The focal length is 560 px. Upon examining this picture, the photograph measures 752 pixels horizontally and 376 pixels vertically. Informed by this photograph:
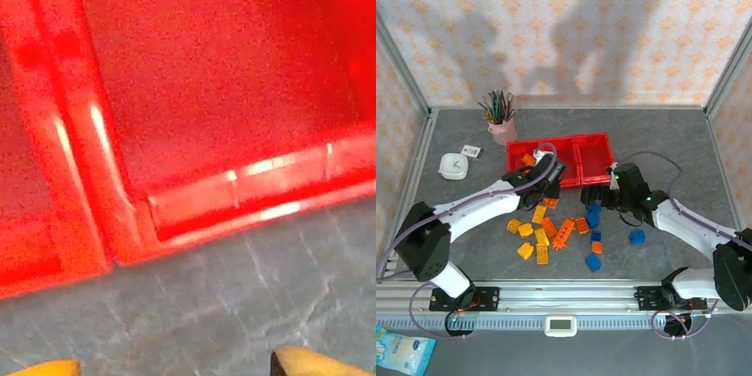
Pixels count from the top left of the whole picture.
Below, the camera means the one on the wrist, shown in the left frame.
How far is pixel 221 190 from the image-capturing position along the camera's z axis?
0.18m

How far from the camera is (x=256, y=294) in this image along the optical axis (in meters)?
0.21

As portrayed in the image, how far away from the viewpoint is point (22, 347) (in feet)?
0.67

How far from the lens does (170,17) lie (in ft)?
0.76

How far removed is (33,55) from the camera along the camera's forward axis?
14.4 cm

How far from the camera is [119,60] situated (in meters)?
0.23

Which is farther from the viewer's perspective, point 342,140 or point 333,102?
point 333,102

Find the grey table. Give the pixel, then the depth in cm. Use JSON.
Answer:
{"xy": [294, 287], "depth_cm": 21.5}

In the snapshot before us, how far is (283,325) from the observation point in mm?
212

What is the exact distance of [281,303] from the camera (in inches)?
8.40

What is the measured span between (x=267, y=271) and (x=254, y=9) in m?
0.11

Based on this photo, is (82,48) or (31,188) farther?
(31,188)

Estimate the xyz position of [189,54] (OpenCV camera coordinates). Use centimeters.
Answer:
(0.1, -5.5, 22.8)

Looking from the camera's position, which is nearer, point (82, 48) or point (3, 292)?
point (82, 48)

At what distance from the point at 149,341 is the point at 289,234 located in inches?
2.66

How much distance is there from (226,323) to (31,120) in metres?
0.11

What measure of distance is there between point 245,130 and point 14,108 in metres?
0.09

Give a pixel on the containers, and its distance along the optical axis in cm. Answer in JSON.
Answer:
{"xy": [104, 196], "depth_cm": 16.2}

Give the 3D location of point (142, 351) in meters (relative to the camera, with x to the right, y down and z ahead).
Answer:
(-0.017, 0.061, 0.207)
